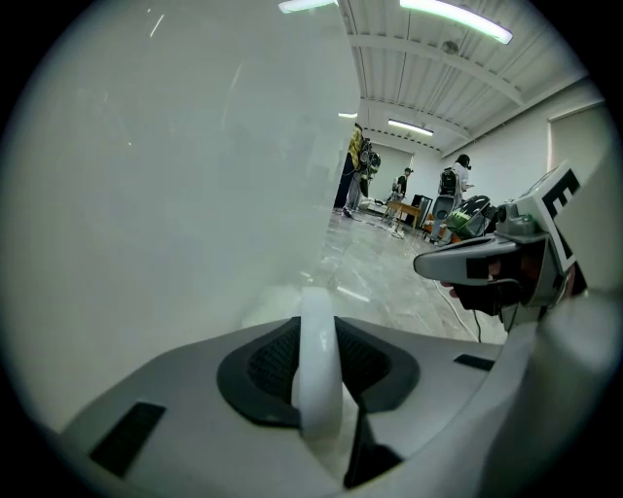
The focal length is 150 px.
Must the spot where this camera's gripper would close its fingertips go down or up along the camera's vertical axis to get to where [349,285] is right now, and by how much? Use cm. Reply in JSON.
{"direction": "down", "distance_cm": 7.1}

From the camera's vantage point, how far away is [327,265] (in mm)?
555

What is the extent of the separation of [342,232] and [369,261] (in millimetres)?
410

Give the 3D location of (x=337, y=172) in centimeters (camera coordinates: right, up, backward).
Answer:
(7.0, 20.5, -37.2)

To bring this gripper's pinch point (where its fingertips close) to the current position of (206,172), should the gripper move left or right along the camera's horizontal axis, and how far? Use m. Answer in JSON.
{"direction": "left", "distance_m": 0.074}

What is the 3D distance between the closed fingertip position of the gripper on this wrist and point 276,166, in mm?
147

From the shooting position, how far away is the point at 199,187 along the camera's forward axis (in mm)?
74

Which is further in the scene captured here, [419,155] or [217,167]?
[419,155]

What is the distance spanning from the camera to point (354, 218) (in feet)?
6.481

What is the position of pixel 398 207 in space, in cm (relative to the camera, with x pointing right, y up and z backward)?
(143.8, 66.2, -218.2)

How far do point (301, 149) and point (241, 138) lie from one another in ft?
0.328

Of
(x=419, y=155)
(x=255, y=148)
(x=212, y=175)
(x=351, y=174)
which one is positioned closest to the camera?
(x=212, y=175)

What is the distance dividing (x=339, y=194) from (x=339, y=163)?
5.446 ft

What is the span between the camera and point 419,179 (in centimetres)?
384.0

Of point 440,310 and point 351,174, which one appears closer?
point 440,310

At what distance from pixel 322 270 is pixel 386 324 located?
265mm

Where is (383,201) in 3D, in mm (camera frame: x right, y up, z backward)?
(2404, 1546, -4551)

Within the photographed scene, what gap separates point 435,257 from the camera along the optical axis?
0.128 metres

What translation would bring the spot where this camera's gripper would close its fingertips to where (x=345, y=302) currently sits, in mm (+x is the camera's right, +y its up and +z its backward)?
(83, -97, -269)

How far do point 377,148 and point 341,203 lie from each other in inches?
152.84

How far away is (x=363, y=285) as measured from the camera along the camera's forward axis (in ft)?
1.569

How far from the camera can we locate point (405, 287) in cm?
51.7

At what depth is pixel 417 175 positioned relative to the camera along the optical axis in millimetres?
3838

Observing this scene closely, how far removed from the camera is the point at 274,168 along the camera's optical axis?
0.136 m

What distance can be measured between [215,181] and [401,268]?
815 millimetres

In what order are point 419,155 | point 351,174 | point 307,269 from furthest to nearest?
point 419,155, point 351,174, point 307,269

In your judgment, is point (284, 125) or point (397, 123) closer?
point (284, 125)
